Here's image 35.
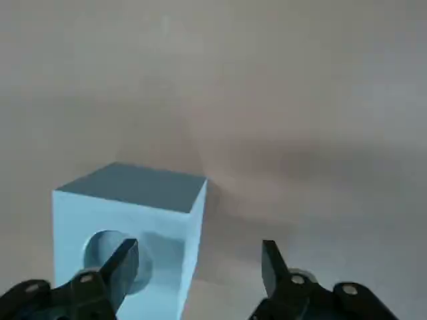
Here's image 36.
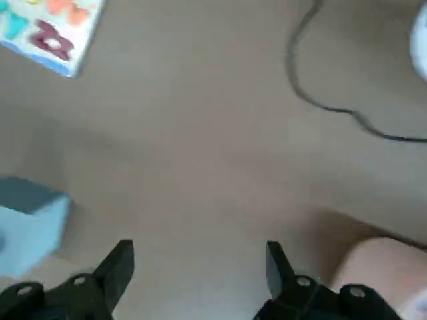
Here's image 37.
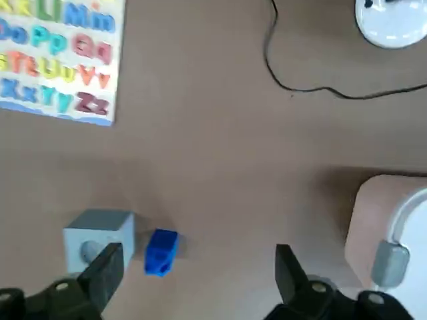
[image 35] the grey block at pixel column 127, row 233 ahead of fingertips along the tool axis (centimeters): 1.3
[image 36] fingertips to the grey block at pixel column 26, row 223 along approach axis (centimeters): 14.7
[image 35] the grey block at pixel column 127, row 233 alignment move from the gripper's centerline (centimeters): 4.9 to the left; 0.3 up
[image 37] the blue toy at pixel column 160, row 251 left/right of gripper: left
